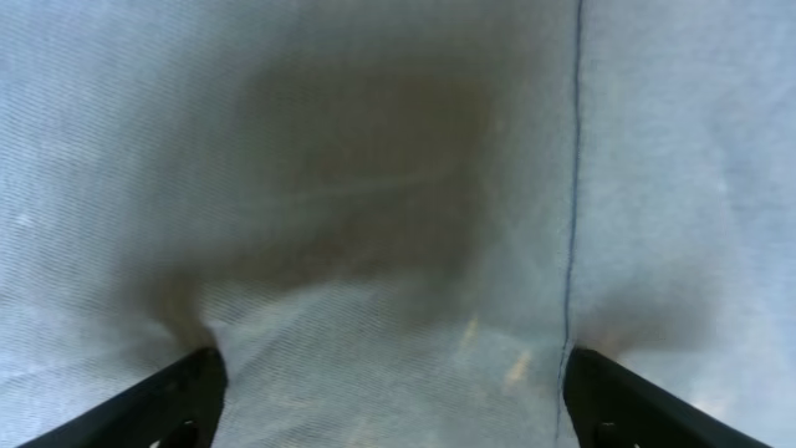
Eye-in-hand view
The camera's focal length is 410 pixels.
Query: Which way should you move, and how far in each direction, so you point directly at the cloth at (x=391, y=193), in metres?
Result: Left by 0.00 metres, up by 0.04 metres
Query: How deep is the cloth at (x=391, y=193) relative to the fingertips, in the gripper's pointing direction, in metres?
Result: Approx. 0.01 metres
